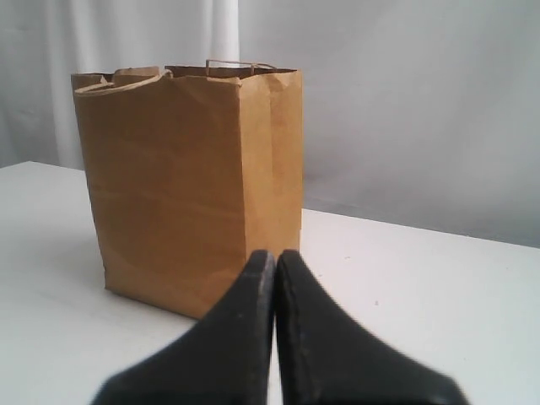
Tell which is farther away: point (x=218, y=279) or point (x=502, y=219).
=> Point (x=502, y=219).
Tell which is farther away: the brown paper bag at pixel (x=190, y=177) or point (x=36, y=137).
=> Point (x=36, y=137).
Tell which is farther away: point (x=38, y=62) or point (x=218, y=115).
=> Point (x=38, y=62).
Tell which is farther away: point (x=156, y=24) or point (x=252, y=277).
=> Point (x=156, y=24).
